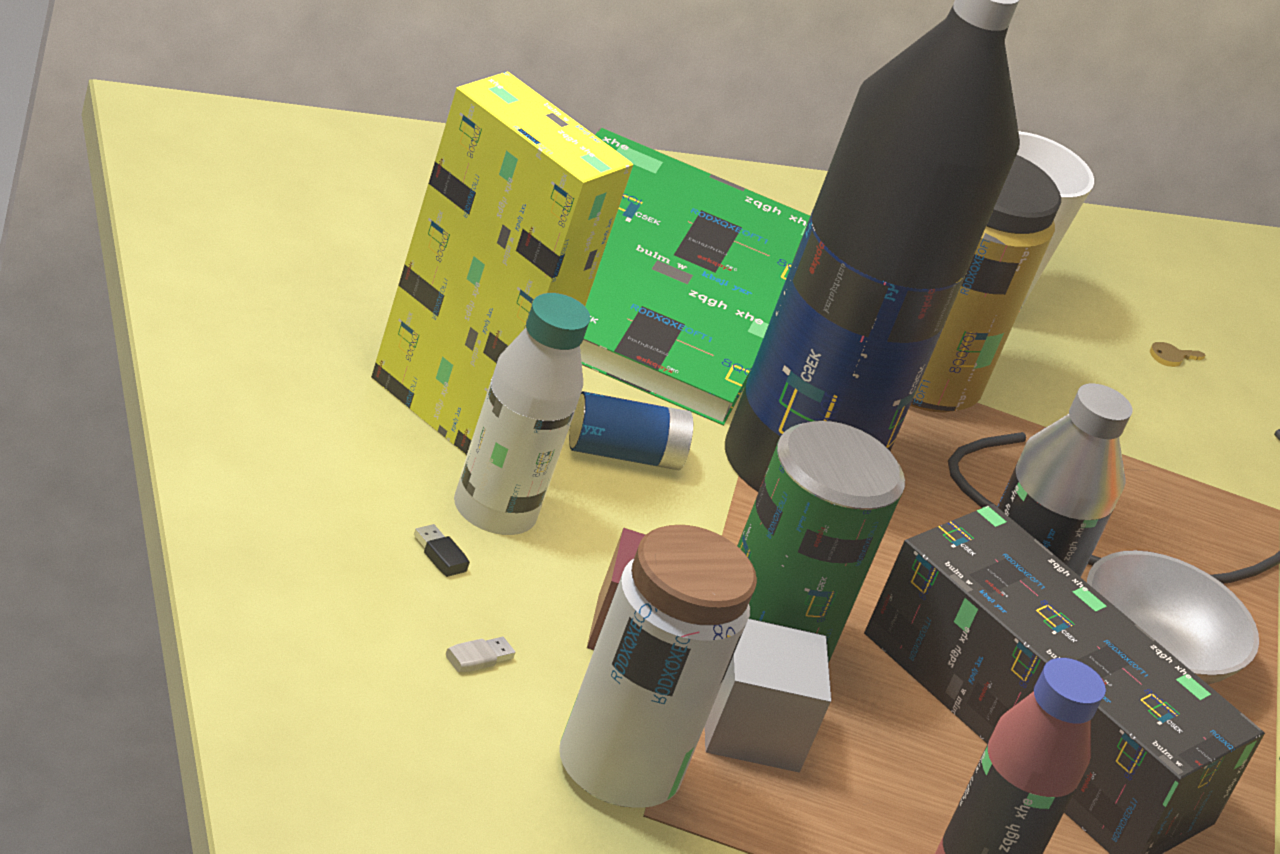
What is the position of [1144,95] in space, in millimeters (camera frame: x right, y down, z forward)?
(352, -232, 2138)

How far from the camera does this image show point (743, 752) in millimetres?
1492

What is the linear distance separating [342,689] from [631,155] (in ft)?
1.779

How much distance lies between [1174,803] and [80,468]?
3.054ft

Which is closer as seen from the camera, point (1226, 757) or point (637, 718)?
point (637, 718)

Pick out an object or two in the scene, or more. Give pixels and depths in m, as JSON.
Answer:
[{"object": "USB stick", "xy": [442, 550], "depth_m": 1.546}, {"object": "key", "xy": [1173, 354], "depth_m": 1.915}]

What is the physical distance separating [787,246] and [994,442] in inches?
7.33

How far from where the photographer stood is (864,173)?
1.563 m

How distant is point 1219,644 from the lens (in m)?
1.666

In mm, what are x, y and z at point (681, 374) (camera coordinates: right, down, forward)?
(23, -29, 1716)

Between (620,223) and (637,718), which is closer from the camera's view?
(637,718)

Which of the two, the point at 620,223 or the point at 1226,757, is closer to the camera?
the point at 1226,757

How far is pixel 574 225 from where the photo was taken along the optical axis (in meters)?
1.533

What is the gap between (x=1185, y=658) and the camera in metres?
1.661

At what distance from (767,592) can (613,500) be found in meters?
0.144

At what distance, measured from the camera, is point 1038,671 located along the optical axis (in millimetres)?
1522

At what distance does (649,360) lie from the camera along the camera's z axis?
171.8 centimetres

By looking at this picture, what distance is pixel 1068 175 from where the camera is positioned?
1.874 metres
